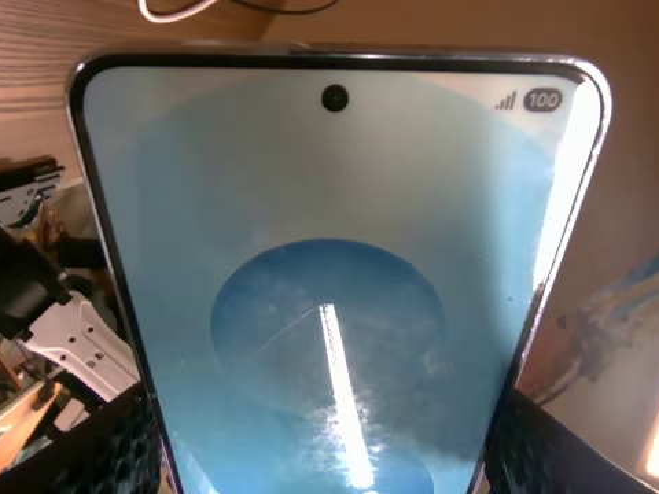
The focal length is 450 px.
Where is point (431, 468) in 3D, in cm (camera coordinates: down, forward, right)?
(4.8, 9.6, 2.2)

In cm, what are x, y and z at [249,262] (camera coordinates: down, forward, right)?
(0.3, 7.2, -1.3)

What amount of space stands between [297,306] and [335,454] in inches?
1.51

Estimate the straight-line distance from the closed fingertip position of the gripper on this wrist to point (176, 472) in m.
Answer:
0.035

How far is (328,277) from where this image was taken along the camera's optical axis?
7.4 centimetres

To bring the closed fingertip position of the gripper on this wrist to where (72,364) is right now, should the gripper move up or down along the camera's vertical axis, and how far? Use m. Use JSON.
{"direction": "down", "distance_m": 0.079}

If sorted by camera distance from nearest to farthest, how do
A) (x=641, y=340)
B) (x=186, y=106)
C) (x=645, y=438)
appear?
(x=186, y=106) → (x=645, y=438) → (x=641, y=340)

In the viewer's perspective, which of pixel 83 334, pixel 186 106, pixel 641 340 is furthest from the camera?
pixel 641 340

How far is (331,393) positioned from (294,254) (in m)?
0.031

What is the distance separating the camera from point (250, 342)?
3.14 inches

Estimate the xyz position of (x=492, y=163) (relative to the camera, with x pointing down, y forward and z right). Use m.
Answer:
(-0.012, 0.064, 0.023)

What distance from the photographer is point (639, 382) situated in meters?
1.658

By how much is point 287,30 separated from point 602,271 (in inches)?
27.00

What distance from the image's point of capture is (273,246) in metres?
0.071

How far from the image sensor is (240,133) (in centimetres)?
6.2

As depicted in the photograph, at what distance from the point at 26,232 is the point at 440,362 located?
2.071 feet

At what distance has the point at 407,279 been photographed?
7.4 cm

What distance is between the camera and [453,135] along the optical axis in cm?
6.2

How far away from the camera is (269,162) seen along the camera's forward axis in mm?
64

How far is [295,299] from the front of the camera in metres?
0.076

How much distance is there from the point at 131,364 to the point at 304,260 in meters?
0.439

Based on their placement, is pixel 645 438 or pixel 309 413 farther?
pixel 645 438

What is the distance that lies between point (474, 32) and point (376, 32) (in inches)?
6.08

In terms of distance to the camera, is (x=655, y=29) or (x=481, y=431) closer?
(x=481, y=431)

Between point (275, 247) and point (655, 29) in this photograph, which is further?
point (655, 29)

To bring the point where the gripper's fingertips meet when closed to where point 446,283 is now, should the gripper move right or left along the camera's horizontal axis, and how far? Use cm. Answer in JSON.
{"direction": "right", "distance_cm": 2.1}

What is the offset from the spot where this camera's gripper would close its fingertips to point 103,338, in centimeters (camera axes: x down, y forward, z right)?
(5.7, 34.3, -22.3)
